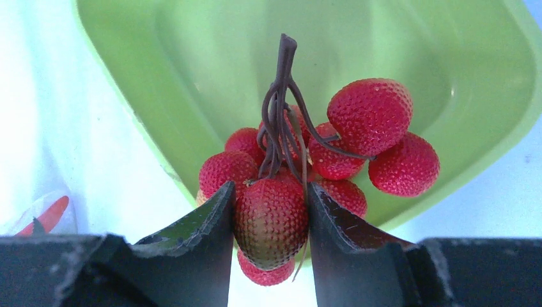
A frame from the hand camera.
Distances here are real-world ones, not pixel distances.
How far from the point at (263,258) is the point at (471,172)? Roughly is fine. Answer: 17 cm
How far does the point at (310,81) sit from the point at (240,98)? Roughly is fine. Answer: 8 cm
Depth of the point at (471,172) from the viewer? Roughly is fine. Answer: 20 cm
